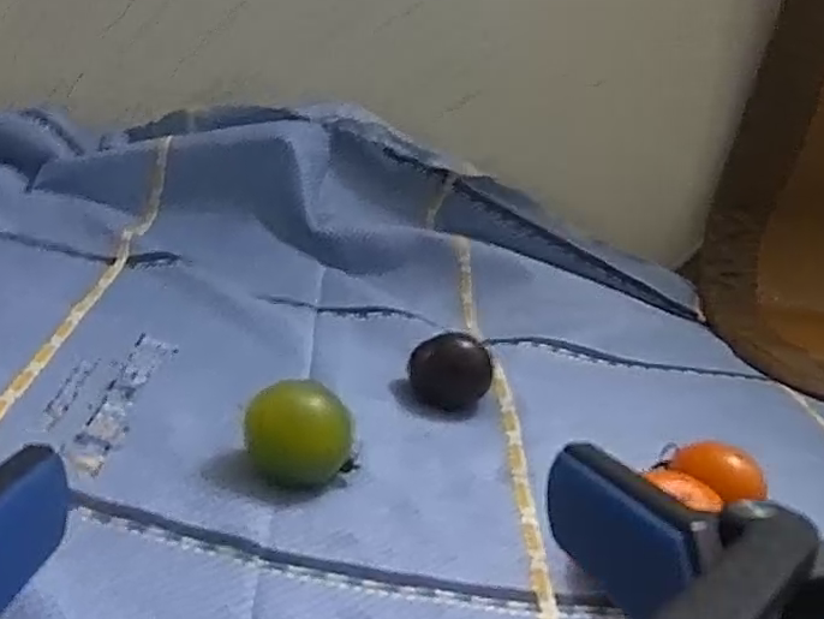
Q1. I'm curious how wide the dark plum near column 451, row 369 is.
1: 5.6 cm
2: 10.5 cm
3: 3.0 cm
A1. 3: 3.0 cm

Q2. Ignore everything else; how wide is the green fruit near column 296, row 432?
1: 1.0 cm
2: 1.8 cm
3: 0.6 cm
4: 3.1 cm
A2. 4: 3.1 cm

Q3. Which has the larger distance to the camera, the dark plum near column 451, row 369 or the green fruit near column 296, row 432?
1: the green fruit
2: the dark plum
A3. 2: the dark plum

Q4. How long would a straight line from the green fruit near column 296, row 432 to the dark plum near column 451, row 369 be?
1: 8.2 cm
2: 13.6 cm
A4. 1: 8.2 cm

